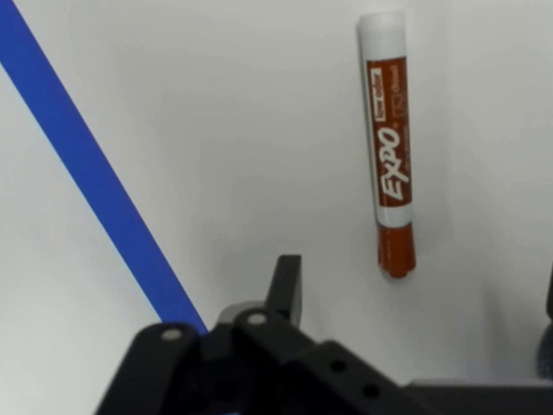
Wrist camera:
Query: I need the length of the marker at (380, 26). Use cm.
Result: 11.8
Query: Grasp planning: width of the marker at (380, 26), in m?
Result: 0.017
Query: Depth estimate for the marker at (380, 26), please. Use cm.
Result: 19.5
